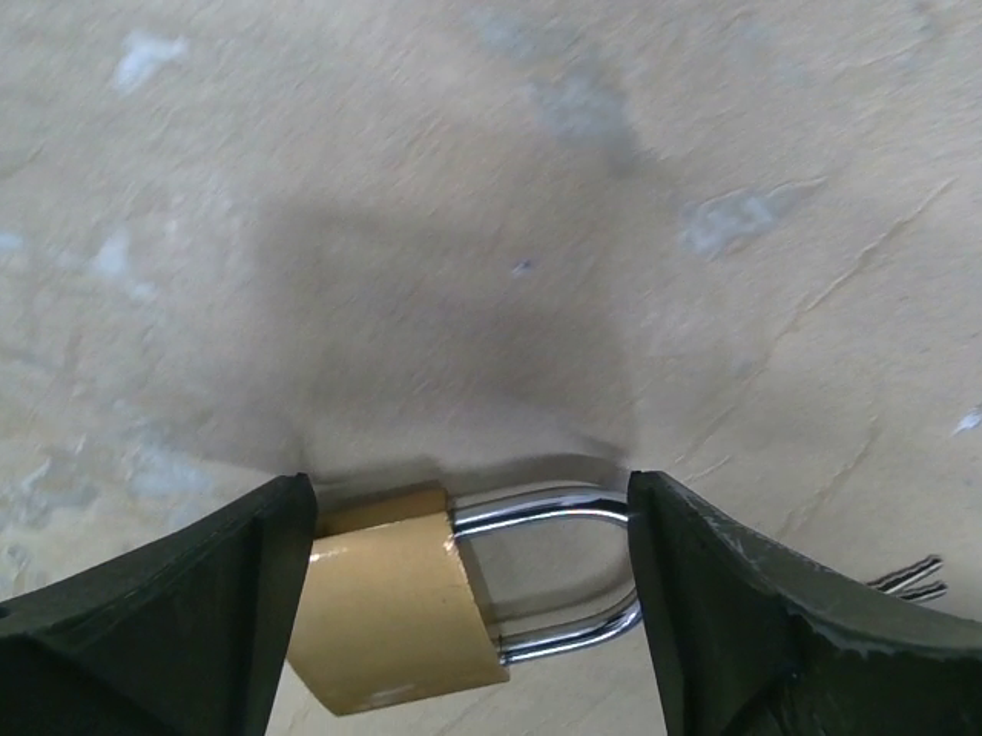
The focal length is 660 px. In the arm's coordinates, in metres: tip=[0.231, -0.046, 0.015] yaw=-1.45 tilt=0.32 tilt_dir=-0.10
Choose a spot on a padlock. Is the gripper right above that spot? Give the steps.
Padlock: pixel (390, 643)
Going straight down, the gripper lands at: (471, 461)
Gap right in the picture ≈ -0.022 m
Gap up in the picture ≈ -0.048 m
Picture right, in the arm's axes = (cos(yaw), sin(yaw)) = (cos(-1.45), sin(-1.45)) = (0.121, -0.993)
Picture up, in the arm's axes = (-sin(yaw), cos(yaw)) = (0.993, 0.121)
Move = gap right × picture right + gap up × picture up = -0.022 × (0.121, -0.993) + (-0.048) × (0.993, 0.121) = (-0.050, 0.016) m
Target = tip + move = (0.231, -0.046) + (-0.050, 0.016) = (0.181, -0.030) m
Length of the move = √((-0.050)² + 0.016²) = 0.052 m
Lined up (within 0.02 m)? 0.052 ≥ 0.02, so no
